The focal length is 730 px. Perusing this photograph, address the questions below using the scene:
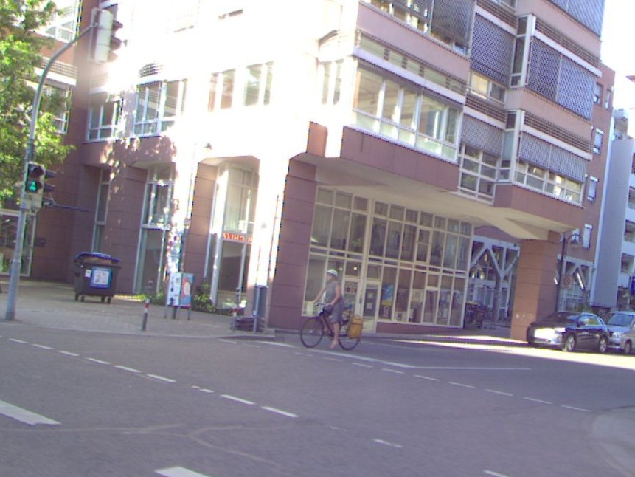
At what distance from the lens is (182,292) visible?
20.0m

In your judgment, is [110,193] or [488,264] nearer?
[110,193]

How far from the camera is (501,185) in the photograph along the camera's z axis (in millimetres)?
27466

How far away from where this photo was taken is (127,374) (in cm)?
967

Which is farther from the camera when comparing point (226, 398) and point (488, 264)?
point (488, 264)

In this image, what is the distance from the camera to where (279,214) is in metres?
22.0

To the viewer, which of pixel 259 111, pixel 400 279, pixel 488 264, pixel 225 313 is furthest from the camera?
pixel 488 264

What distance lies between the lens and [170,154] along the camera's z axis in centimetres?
2717

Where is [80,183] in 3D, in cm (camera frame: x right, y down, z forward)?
(-1002, -219, 3277)

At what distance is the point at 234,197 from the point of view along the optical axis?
87.9 feet

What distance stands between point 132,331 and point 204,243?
10174mm

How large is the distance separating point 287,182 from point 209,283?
5933 millimetres

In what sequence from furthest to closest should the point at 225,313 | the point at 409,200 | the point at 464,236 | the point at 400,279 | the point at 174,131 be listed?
the point at 464,236
the point at 400,279
the point at 409,200
the point at 174,131
the point at 225,313

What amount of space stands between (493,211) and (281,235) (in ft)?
33.5

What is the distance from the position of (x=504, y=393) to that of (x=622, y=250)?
49.9 metres

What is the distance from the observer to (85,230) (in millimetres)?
32874

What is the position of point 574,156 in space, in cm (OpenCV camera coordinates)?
(1083, -332, 2984)

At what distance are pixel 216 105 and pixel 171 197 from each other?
477 centimetres

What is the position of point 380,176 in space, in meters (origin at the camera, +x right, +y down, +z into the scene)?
(2.08, -1.93, 23.64)

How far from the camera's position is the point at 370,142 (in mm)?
22032

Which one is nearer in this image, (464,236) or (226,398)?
(226,398)

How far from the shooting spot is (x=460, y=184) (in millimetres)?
26223

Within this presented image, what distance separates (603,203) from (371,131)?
140 feet
